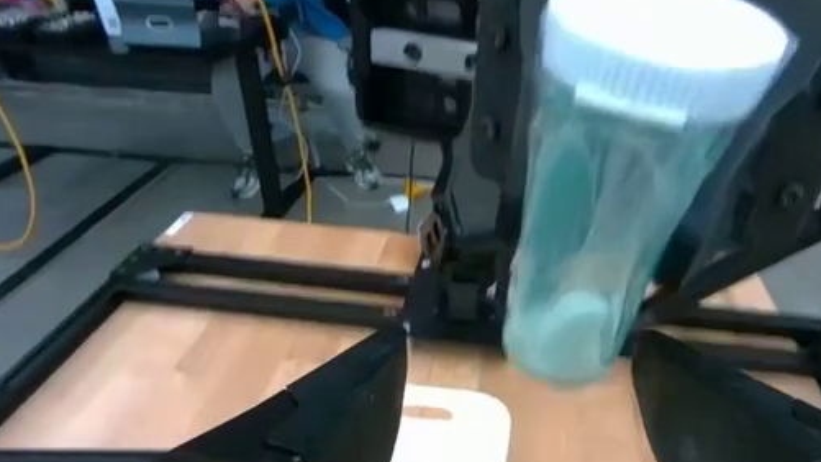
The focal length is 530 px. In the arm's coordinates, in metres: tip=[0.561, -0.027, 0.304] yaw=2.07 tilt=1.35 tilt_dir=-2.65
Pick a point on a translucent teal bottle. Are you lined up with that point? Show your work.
Translucent teal bottle: at (662, 51)
Spot straight below the gripper: below the image
Error right in the image ~ 0.005 m
Error up in the image ~ -0.024 m, ignoring height (the point only appears above the landing spot because of the viewpoint)
Image right, in the arm's axes = (cos(yaw), sin(yaw)) = (cos(2.07), sin(2.07)) = (-0.479, 0.878)
Image up, in the arm's axes = (-sin(yaw), cos(yaw)) = (-0.878, -0.479)
Move = error right * image right + error up * image up = 0.005 * (-0.479, 0.878) + (-0.024) * (-0.878, -0.479) = (0.019, 0.016) m
Goal = tip + move = (0.561, -0.027) + (0.019, 0.016) = (0.580, -0.011) m
Distance to move = sqrt(0.019**2 + 0.016**2) = 0.025 m
Lined up (within 0.02 m)? 0.025 >= 0.02, so no
